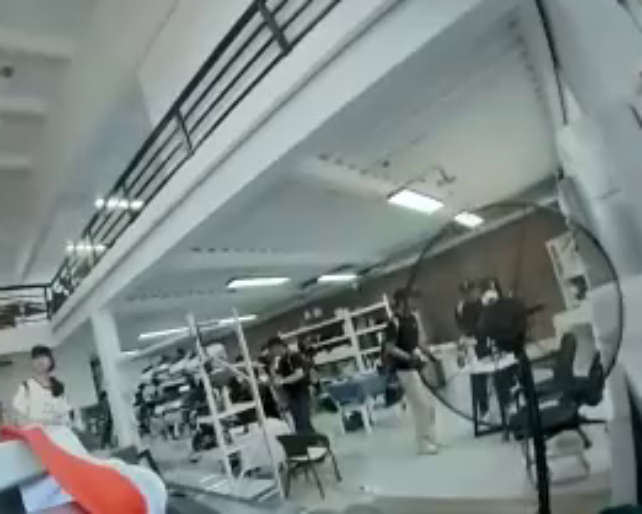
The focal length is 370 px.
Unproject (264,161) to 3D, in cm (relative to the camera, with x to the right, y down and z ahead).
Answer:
(-35.9, -66.1, 256.7)

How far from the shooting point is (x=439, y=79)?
9.265ft

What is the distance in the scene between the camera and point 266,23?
106.58 inches

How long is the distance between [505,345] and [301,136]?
169.9cm

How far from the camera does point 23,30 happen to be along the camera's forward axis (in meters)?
3.563

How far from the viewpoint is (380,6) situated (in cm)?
194.2

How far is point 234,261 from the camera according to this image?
15.945 ft

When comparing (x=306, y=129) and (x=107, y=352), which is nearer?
(x=306, y=129)

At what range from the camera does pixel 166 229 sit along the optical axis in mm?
3284

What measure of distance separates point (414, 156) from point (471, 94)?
2.885 ft

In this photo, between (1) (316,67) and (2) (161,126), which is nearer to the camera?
(1) (316,67)

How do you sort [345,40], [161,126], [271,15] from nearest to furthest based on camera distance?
[345,40], [271,15], [161,126]

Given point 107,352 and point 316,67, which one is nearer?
point 316,67

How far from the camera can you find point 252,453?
3.684m

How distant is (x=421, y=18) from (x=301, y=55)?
0.725 metres

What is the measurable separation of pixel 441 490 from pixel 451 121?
3.066 m

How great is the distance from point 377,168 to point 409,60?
1.943 m

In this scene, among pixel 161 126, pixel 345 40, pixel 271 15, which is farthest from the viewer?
pixel 161 126

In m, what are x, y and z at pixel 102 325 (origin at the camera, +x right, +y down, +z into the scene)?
(-2.876, 0.910, 4.327)

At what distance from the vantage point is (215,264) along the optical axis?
464.3 centimetres

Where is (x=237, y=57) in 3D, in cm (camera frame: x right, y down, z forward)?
(-56.3, -161.5, 284.8)

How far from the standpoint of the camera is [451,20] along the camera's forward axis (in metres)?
1.821

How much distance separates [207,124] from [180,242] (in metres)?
1.109
